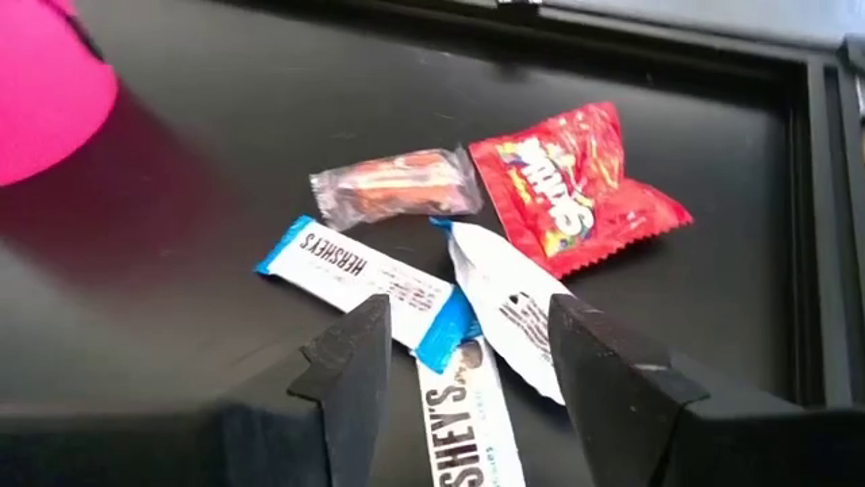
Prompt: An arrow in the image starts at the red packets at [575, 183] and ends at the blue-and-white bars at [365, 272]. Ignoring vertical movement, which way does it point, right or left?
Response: Left.

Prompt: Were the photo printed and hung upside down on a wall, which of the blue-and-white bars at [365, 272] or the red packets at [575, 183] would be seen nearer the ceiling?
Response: The blue-and-white bars.

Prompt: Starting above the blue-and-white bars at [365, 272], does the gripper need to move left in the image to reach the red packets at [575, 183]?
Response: No.

